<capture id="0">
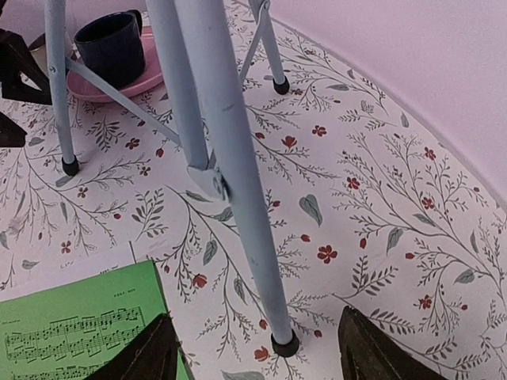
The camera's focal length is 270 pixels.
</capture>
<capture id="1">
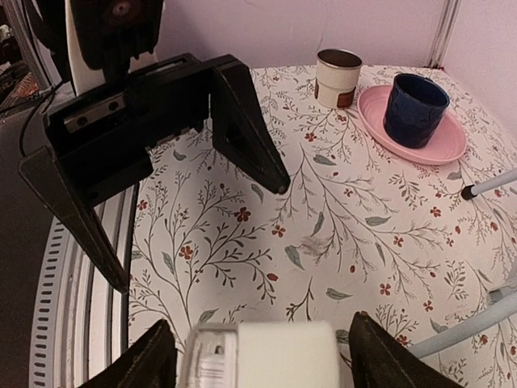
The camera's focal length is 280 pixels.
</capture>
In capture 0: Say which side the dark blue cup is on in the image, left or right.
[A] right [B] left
B
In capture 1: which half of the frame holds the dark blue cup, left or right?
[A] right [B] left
A
